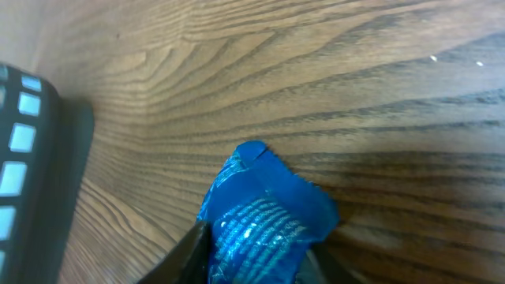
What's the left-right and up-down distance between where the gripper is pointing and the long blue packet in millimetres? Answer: Right 7 millimeters / up 14 millimeters
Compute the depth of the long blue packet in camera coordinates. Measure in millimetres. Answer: About 84 millimeters
